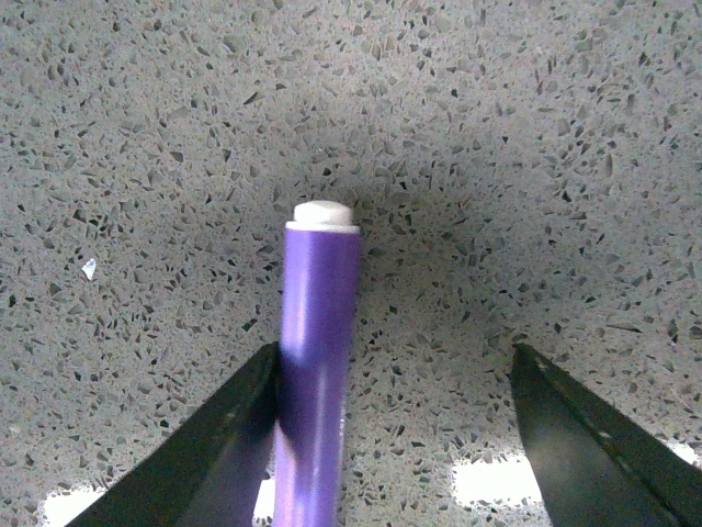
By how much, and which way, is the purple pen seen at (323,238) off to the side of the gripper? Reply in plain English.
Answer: Compared with the fingertips, the purple pen seen at (323,238) sits off to the side by 14 millimeters to the left.
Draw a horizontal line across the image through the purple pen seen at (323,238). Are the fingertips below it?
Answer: Yes.
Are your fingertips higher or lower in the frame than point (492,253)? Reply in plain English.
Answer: The fingertips are lower in the frame.
